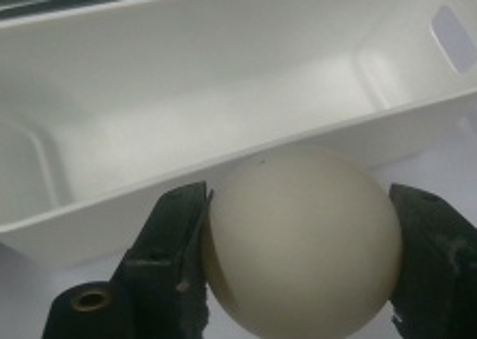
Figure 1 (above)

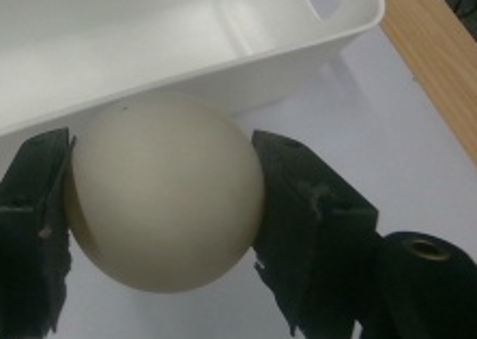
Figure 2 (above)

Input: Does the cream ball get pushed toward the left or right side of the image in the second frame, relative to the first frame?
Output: left
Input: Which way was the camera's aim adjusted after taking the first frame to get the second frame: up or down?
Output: down
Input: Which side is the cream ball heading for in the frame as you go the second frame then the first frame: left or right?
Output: right
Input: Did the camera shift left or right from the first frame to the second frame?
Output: right
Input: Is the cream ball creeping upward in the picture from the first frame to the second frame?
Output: yes
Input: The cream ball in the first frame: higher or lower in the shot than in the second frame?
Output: lower
